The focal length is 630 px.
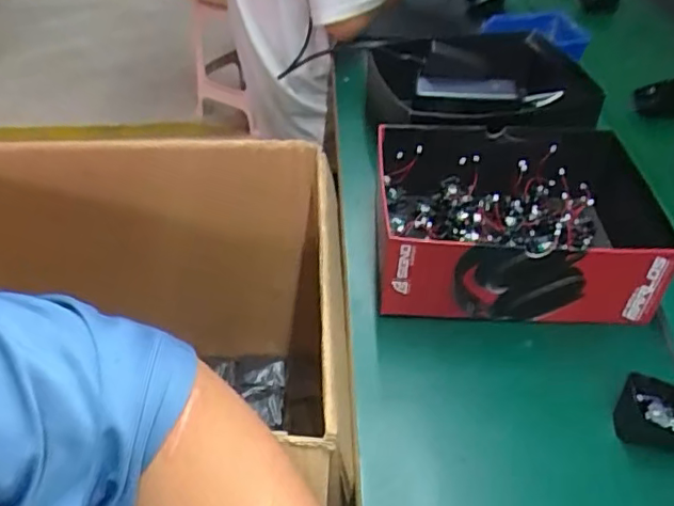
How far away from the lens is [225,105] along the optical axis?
1.88m

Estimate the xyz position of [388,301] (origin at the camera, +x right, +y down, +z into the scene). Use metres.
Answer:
(0.045, 0.043, 0.552)

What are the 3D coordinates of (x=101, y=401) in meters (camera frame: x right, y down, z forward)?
(-0.116, 0.074, 0.306)

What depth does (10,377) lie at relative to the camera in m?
0.27

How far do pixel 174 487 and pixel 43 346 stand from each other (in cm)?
10.2

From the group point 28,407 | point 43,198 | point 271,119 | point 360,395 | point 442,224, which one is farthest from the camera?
point 271,119

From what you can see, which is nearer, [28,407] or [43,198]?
[28,407]

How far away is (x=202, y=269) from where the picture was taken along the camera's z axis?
75.8 cm

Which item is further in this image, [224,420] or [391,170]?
[391,170]

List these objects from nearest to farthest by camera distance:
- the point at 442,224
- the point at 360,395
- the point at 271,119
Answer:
1. the point at 360,395
2. the point at 442,224
3. the point at 271,119

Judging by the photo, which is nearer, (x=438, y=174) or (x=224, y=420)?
(x=224, y=420)

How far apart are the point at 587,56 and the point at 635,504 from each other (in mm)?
1009

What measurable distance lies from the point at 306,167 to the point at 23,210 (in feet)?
1.12

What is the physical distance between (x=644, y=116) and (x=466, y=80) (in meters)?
0.23

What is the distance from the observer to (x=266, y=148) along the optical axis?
657 mm

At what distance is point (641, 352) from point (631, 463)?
0.329 ft

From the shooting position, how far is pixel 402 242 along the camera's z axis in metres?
0.50

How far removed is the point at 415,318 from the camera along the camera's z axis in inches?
22.04

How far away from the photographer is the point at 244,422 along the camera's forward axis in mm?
346

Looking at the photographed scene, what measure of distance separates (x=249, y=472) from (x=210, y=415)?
0.04m

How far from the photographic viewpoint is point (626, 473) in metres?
0.46

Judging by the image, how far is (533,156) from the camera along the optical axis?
63.5cm

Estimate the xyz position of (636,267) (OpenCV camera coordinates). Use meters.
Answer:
(0.237, 0.011, 0.505)
